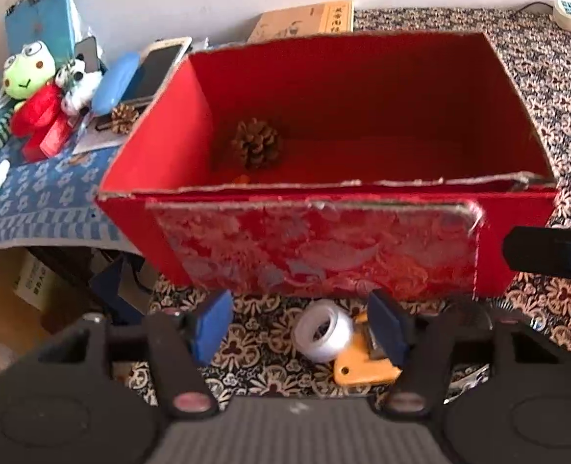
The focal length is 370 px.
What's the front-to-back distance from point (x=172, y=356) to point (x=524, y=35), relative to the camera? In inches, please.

About 14.1 in.

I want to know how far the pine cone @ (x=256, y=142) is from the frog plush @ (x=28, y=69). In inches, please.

About 22.9 in.

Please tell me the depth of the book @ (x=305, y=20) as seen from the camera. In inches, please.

About 21.8 in.

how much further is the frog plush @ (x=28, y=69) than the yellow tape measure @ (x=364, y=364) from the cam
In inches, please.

About 12.5 in.

